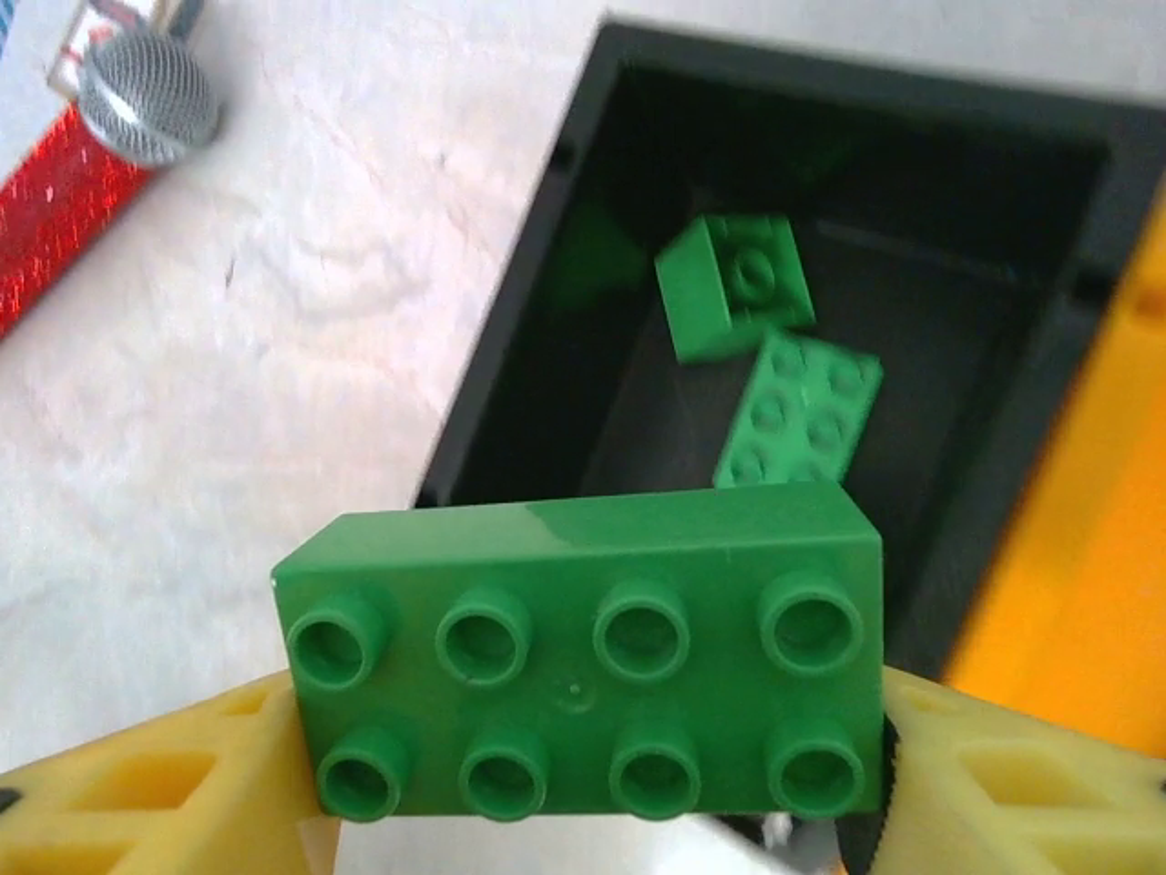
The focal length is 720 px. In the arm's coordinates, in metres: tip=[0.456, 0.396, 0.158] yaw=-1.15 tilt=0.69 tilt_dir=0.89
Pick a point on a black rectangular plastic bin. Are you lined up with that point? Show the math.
Black rectangular plastic bin: at (520, 356)
Where the gripper would land if it went straight down: (585, 710)
Offset right in the picture ≈ -0.040 m
Offset up in the picture ≈ 0.067 m
Picture right, in the arm's axes = (cos(yaw), sin(yaw)) = (cos(-1.15), sin(-1.15)) = (0.408, -0.913)
Picture up, in the arm's axes = (-sin(yaw), cos(yaw)) = (0.913, 0.408)
Move = offset right · picture right + offset up · picture up = -0.040 · (0.408, -0.913) + 0.067 · (0.913, 0.408) = (0.045, 0.064) m
Goal = tip + move = (0.456, 0.396) + (0.045, 0.064) = (0.501, 0.460) m
Distance to move = √(0.045² + 0.064²) = 0.078 m
Lined up (within 0.02 m)? 0.078 ≥ 0.02, so no
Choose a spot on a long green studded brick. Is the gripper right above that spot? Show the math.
Long green studded brick: at (580, 648)
Where the gripper would land if it went straight down: (585, 710)
Offset right in the picture ≈ 0.007 m
Offset up in the picture ≈ 0.011 m
Picture right, in the arm's axes = (cos(yaw), sin(yaw)) = (cos(-1.15), sin(-1.15)) = (0.408, -0.913)
Picture up, in the arm's axes = (-sin(yaw), cos(yaw)) = (0.913, 0.408)
Move = offset right · picture right + offset up · picture up = 0.007 · (0.408, -0.913) + 0.011 · (0.913, 0.408) = (0.013, -0.002) m
Goal = tip + move = (0.456, 0.396) + (0.013, -0.002) = (0.469, 0.394) m
Distance to move = √(0.013² + (-0.002)²) = 0.013 m
Lined up (within 0.02 m)? 0.013 < 0.02, so yes
